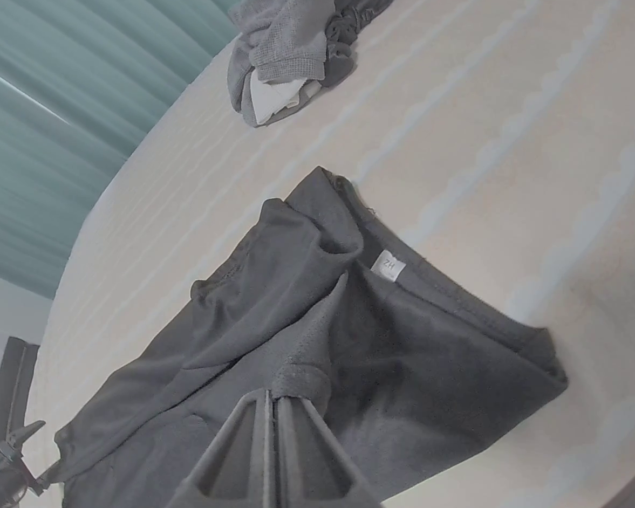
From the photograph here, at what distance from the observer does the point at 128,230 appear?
0.555 metres

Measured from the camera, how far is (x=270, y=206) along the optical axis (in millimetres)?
234

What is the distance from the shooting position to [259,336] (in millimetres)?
188

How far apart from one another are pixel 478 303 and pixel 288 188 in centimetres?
19.8

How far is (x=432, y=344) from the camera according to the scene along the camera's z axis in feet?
0.447

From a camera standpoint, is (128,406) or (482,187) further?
(128,406)

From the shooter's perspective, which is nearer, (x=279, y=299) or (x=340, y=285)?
(x=340, y=285)

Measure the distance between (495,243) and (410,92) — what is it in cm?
16.7

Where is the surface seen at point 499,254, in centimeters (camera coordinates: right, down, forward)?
(10.2, 0.1, 14.6)

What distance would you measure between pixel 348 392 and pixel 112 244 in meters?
0.711

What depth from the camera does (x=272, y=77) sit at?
0.295 metres

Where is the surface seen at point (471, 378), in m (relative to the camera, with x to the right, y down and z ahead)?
(0.073, 0.057, 0.118)

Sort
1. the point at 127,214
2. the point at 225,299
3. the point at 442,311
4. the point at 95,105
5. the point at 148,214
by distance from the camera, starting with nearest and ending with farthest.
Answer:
the point at 442,311, the point at 225,299, the point at 148,214, the point at 127,214, the point at 95,105

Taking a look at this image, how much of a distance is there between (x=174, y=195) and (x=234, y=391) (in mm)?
400

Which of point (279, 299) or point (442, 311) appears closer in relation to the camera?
point (442, 311)

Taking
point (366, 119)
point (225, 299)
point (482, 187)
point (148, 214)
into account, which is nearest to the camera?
point (482, 187)

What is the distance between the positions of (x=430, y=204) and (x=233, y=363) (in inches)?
7.16

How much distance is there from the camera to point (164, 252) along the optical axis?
381 millimetres

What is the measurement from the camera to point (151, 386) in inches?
9.87

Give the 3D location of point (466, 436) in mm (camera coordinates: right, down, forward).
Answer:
(69, 80, 108)

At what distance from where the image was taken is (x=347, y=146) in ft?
0.831

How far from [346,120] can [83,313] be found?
0.713m

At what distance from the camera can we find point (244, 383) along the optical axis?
0.181 metres
